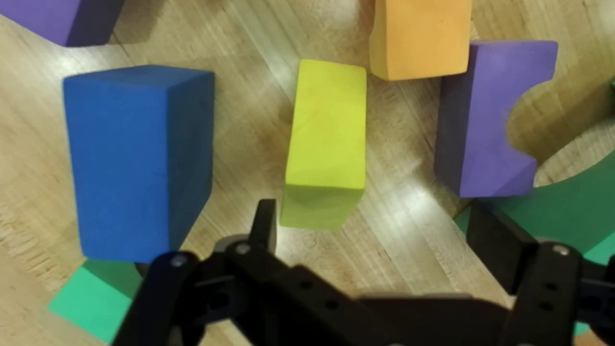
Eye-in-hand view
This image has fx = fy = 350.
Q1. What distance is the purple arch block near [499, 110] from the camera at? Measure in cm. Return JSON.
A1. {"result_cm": 16.8}

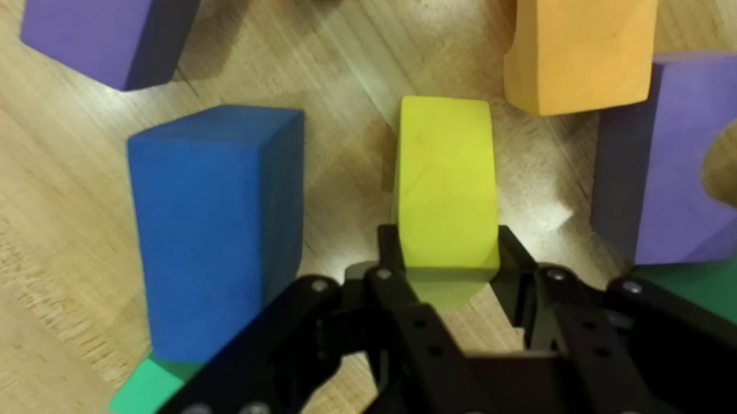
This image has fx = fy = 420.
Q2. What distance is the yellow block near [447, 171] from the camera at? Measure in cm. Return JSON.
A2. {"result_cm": 16.4}

